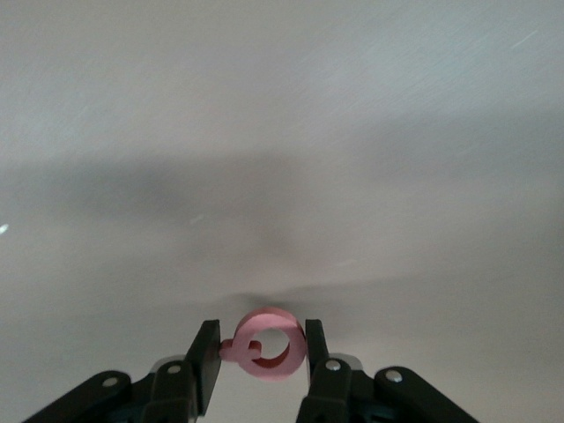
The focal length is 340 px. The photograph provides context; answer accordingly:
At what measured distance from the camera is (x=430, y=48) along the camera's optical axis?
0.152 m

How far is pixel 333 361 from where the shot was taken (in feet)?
0.380

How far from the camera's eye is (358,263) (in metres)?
0.175

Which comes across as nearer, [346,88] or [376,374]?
[376,374]

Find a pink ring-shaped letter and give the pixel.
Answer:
(267,344)

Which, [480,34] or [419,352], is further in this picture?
[419,352]

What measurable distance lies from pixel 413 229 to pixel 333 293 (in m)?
0.052

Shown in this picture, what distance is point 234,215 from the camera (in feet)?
0.555

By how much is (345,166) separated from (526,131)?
87 mm

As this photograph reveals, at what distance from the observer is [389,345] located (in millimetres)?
186

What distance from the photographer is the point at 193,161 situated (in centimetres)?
16.3

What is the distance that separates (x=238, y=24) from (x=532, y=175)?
157 millimetres

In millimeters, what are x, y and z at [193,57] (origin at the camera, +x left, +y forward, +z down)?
(41, 153, -70)

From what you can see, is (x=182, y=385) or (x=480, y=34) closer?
(x=182, y=385)

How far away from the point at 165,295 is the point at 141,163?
2.73 inches

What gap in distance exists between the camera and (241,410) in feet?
0.641

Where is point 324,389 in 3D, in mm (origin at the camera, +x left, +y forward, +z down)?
(-12, 100, 52)

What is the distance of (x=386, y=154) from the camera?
16.3cm
